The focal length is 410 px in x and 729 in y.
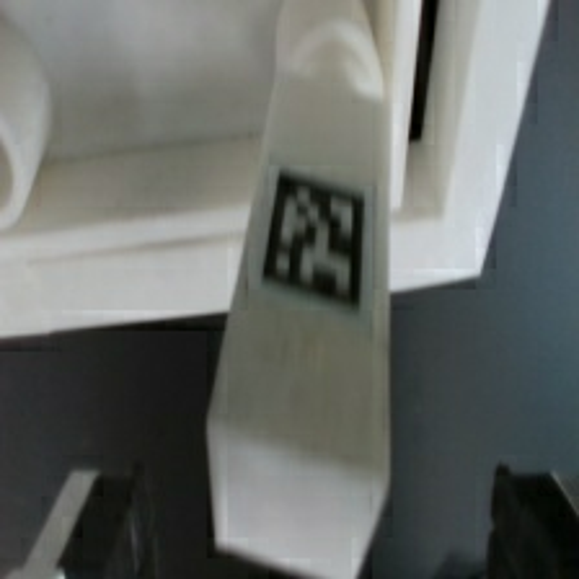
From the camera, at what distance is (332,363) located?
0.08 metres

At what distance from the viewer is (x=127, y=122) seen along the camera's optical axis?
15.8 cm

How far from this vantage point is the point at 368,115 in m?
0.11

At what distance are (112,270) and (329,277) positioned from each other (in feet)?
0.33

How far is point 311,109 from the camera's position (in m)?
0.10

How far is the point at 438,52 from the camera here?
152mm

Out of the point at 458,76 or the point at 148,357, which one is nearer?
the point at 458,76

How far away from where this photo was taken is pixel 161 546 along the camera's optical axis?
0.30m

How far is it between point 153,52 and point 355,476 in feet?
0.39

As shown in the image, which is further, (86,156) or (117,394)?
(117,394)

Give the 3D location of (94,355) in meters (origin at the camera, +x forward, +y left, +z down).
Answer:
(0.215, 0.105, 0.021)

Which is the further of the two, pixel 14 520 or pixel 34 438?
pixel 14 520

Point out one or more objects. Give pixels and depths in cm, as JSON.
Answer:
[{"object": "tagged leg", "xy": [316, 259], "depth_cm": 8.8}]

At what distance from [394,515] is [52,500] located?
23.4 centimetres

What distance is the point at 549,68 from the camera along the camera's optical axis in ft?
0.54

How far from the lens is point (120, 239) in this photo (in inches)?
5.83

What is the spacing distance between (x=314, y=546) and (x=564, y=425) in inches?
10.06

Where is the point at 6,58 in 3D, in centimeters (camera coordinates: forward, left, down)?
(13.8, 9.7, -4.3)
